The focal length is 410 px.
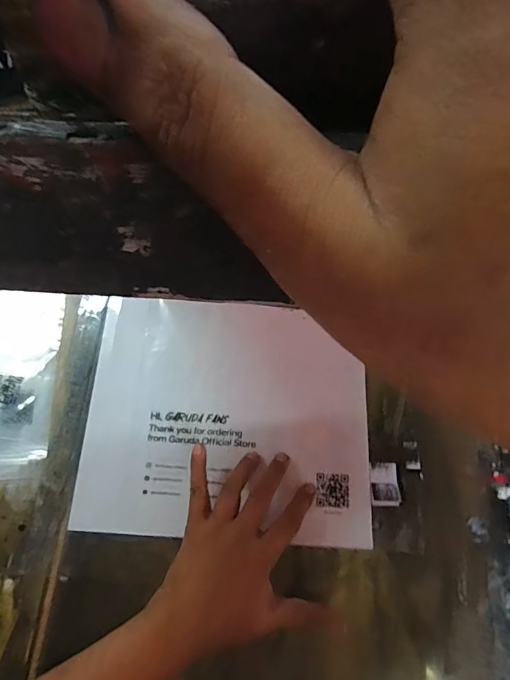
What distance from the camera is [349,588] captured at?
0.493 meters

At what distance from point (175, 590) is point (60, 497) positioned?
15.7 centimetres

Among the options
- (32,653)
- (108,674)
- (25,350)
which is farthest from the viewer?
(25,350)

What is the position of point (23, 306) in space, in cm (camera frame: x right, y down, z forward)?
(-27.1, -3.8, 47.7)

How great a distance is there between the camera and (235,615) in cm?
33.3

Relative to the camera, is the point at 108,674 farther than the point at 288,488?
No

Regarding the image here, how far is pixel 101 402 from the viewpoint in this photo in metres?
0.448

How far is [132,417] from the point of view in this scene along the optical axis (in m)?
0.441

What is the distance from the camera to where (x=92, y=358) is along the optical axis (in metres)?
0.465

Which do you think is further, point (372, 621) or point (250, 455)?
point (372, 621)

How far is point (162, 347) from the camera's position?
18.35 inches

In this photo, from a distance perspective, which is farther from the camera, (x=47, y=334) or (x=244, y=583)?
(x=47, y=334)

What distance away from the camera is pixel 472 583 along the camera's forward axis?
0.381m

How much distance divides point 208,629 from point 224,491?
0.107 meters

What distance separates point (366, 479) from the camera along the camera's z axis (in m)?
0.412

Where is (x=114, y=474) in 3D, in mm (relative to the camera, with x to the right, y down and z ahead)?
(-145, 139, 418)

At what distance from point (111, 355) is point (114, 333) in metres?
0.027

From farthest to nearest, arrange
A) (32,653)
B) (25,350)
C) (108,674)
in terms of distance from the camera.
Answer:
1. (25,350)
2. (32,653)
3. (108,674)

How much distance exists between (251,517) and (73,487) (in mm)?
190

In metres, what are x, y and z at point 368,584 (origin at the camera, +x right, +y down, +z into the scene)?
(0.136, 0.296, 0.494)

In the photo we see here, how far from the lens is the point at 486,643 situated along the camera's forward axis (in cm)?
36.4

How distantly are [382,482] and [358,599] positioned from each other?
186mm

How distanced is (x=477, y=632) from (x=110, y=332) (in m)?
0.467
